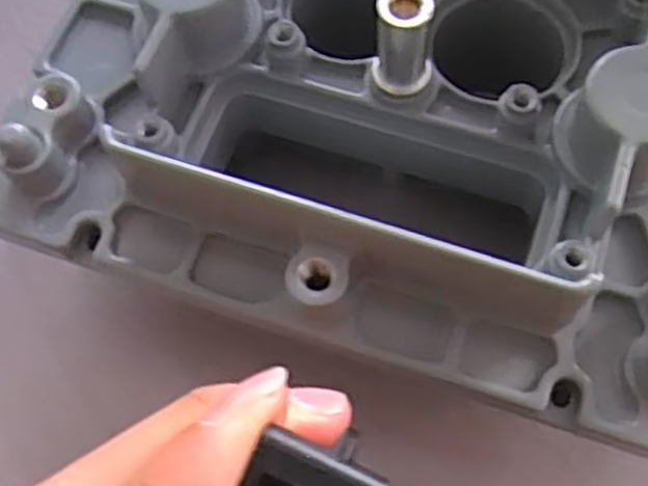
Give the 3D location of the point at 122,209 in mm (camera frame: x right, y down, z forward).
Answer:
(-40, -7, 156)

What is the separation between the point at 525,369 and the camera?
0.142 metres

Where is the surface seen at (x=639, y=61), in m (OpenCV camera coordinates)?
(0.058, -0.033, 0.140)

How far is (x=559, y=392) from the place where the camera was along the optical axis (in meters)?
0.142

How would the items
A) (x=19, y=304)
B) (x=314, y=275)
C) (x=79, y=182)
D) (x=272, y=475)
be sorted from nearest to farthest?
(x=272, y=475)
(x=314, y=275)
(x=79, y=182)
(x=19, y=304)

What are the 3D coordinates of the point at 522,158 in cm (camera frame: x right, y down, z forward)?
(4.1, -1.7, 15.8)

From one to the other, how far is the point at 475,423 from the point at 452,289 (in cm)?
4.7

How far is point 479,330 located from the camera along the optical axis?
5.65 inches

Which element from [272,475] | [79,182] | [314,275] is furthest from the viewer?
[79,182]

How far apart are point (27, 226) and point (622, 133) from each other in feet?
0.377

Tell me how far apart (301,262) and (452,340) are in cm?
3.1

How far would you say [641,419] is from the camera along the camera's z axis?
0.135 metres

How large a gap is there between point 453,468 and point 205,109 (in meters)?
0.095

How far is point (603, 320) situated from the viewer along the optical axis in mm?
144

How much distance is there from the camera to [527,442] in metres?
0.174

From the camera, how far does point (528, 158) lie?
0.514ft

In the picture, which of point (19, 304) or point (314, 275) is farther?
point (19, 304)

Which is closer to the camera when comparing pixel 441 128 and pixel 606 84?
pixel 606 84

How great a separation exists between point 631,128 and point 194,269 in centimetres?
8.5

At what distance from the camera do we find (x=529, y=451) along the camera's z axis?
0.570 ft

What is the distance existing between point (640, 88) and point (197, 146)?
3.47 inches

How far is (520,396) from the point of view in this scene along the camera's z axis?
138mm

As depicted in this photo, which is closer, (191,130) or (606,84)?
(606,84)
